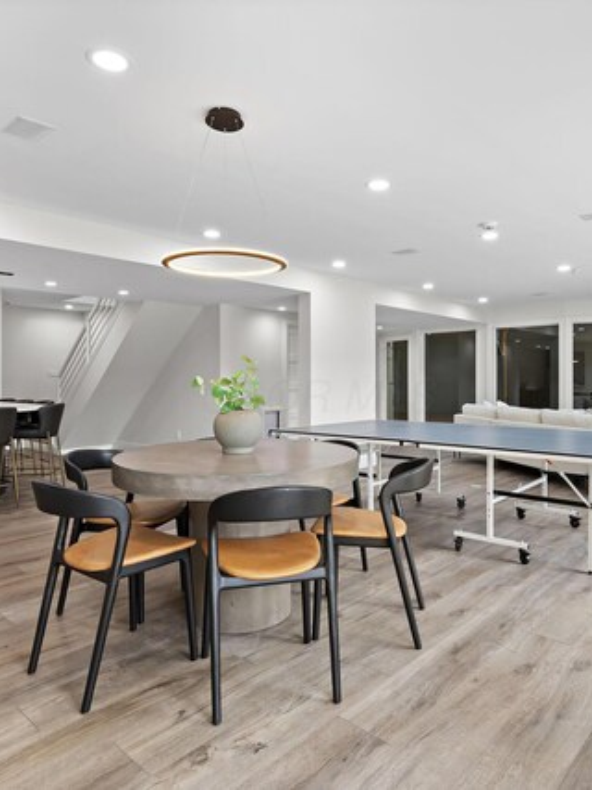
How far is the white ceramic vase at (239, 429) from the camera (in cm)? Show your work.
Endpoints: (212, 430), (265, 430)
True size ≈ 27.0 cm
Size in the image = 265 - 212 = 53 px
Focal length ≈ 570 px
Distance = focal length · true size / size in the image = 570 · 27.0 / 53 = 290.4 cm
